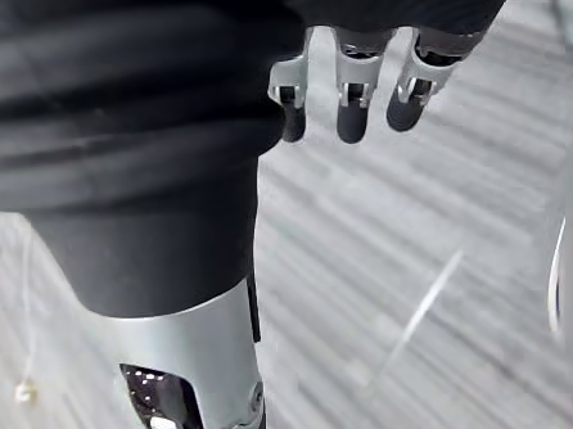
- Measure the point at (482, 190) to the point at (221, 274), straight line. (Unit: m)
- 0.607 m
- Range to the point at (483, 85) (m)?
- 0.584 m
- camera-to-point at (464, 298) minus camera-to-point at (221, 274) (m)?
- 0.533 m
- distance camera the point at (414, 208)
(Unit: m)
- 0.655 m
